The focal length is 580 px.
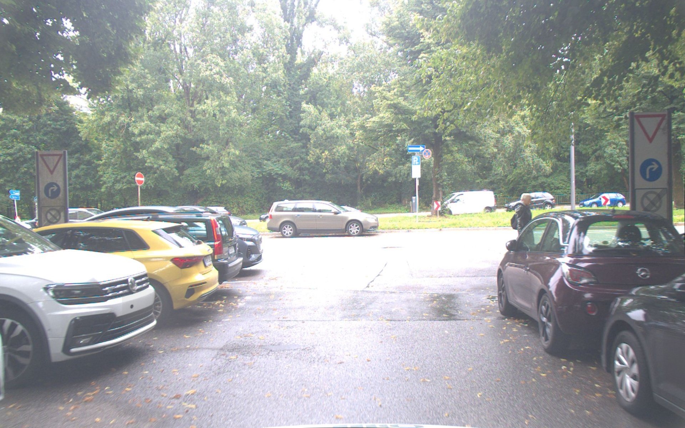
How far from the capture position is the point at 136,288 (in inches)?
236

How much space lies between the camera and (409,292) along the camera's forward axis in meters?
10.6

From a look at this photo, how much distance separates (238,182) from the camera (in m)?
58.6

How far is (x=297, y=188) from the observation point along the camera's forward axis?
215 ft

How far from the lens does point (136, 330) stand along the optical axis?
588 centimetres

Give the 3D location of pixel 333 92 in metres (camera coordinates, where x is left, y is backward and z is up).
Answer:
(1.70, -68.54, 13.36)

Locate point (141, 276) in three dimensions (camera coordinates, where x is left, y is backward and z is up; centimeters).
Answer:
(231, -644, -70)

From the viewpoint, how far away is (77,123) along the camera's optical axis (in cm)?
6024

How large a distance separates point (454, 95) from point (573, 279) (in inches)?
298

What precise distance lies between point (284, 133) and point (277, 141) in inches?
354

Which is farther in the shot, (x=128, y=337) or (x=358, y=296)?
(x=358, y=296)

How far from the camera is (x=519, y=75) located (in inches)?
350

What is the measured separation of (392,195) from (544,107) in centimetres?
5137

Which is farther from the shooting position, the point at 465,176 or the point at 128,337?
the point at 465,176

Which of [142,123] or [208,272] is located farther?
[142,123]

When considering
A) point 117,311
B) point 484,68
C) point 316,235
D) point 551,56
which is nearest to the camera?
point 117,311

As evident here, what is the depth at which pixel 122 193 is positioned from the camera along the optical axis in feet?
213

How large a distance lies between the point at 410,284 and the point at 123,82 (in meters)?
6.56

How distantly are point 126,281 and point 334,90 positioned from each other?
189ft

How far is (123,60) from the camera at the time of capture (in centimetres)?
1046

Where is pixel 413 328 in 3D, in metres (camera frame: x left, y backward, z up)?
(-0.85, -7.45, -1.45)

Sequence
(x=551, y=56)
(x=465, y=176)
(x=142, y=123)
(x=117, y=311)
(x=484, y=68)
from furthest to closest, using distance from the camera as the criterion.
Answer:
1. (x=465, y=176)
2. (x=142, y=123)
3. (x=484, y=68)
4. (x=551, y=56)
5. (x=117, y=311)

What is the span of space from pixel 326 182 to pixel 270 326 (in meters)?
56.3
